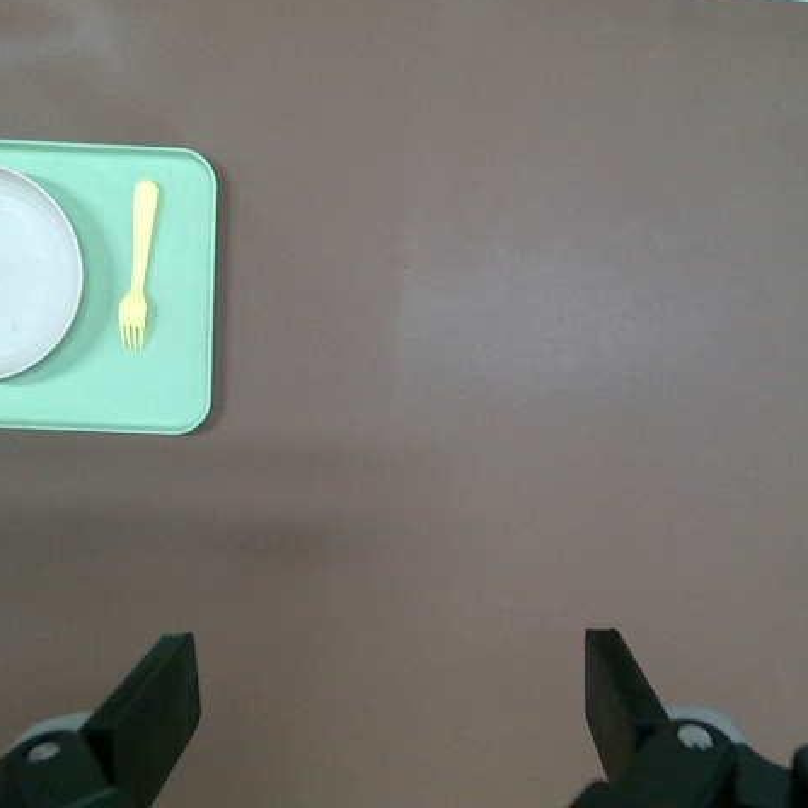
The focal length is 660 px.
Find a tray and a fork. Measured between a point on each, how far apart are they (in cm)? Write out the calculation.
Tray: at (92, 386), depth ~ 61.7 cm
Fork: at (145, 198), depth ~ 60.7 cm
Difference across the image ~ 18.2 cm
Depth difference = 61.7 - 60.7 = 1.0 cm
Straight-line distance = sqrt(difference across the image**2 + depth difference**2) = sqrt(18.2**2 + 1.0**2) = 18.2 cm
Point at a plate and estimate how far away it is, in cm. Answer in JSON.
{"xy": [12, 278], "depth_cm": 60.8}
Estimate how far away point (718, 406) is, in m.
0.633
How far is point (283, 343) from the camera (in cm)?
62.2
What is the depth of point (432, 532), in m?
0.634
